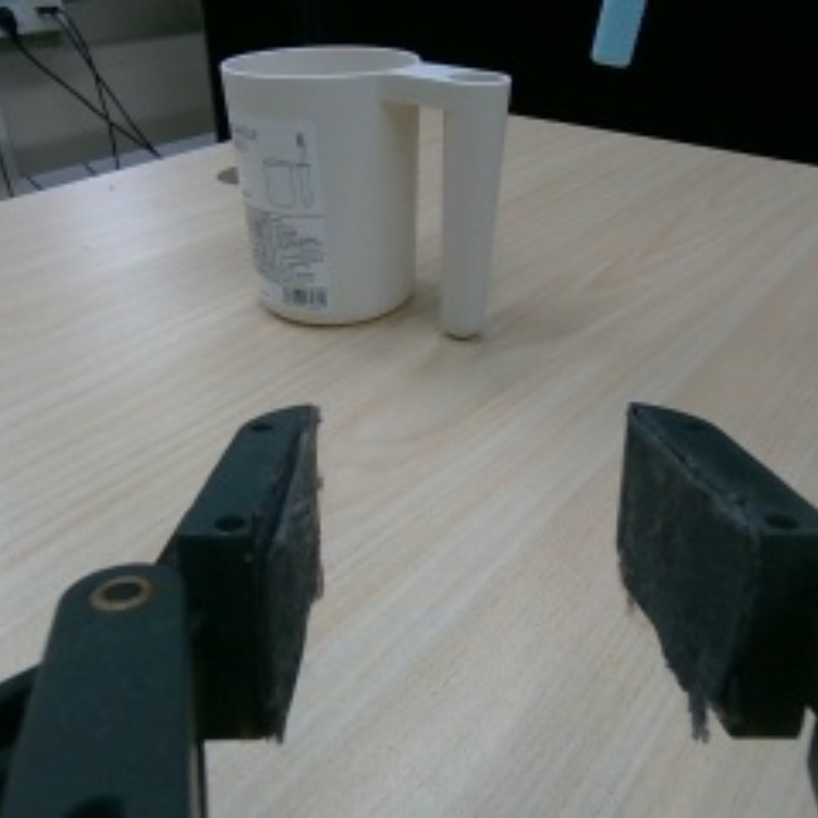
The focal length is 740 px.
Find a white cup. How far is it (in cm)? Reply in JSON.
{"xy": [325, 103], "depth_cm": 25.6}
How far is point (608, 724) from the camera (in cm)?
15.9
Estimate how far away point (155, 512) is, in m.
0.214
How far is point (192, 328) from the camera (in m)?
0.310
